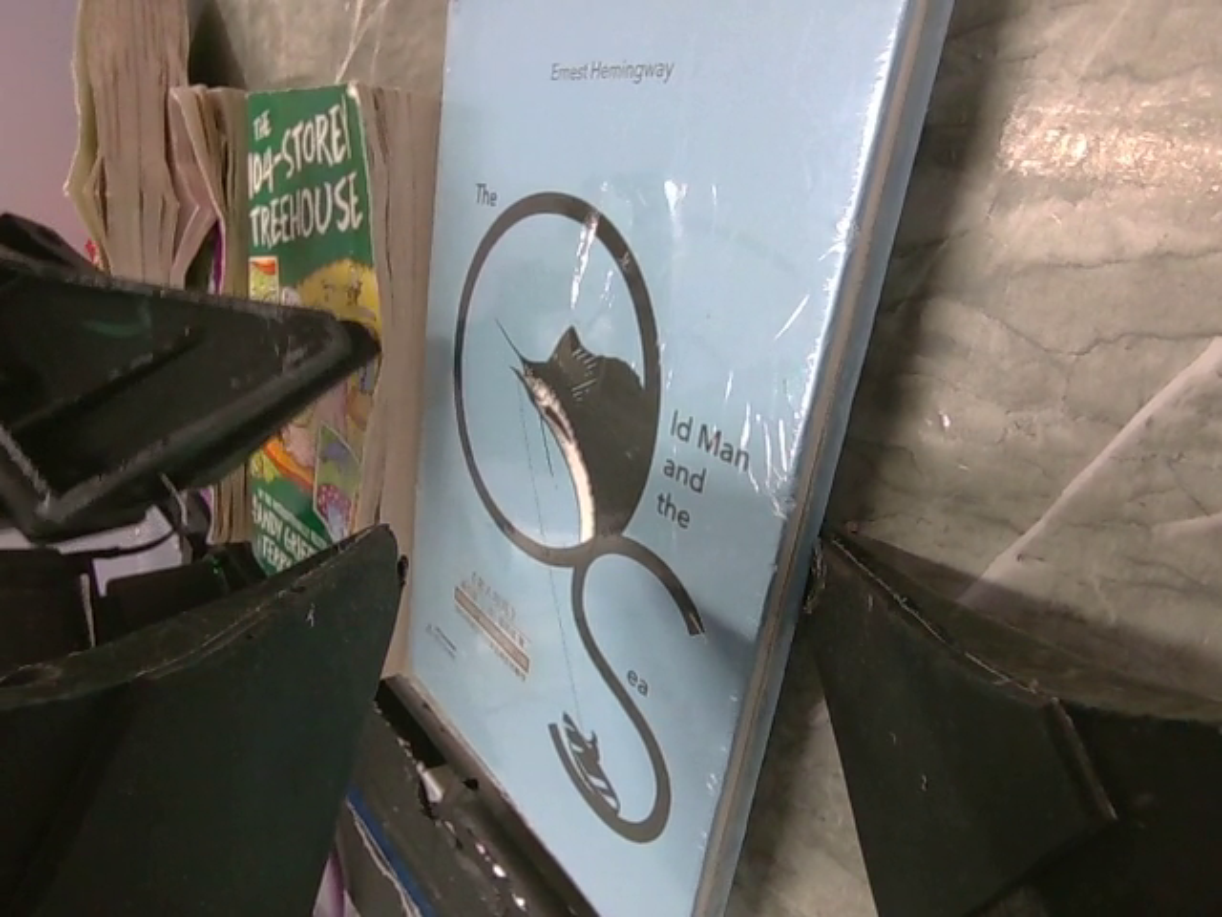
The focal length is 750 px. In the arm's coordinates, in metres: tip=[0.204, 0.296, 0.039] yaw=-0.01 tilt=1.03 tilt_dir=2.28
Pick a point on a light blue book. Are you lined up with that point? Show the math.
Light blue book: at (673, 180)
Going straight down, the gripper lands at: (657, 533)
Gap right in the picture: about 0.004 m
Gap up in the picture: about 0.071 m
Picture right, in the arm's axes = (cos(yaw), sin(yaw)) = (cos(-0.01), sin(-0.01)) = (1.000, -0.010)
Picture up, in the arm's axes = (-sin(yaw), cos(yaw)) = (0.010, 1.000)
Move = gap right * picture right + gap up * picture up = 0.004 * (1.000, -0.010) + 0.071 * (0.010, 1.000) = (0.005, 0.071) m
Goal = tip + move = (0.204, 0.296) + (0.005, 0.071) = (0.209, 0.367) m
Length of the move = sqrt(0.005^2 + 0.071^2) = 0.071 m
Lined up (within 0.02 m)? 0.071 >= 0.02, so no
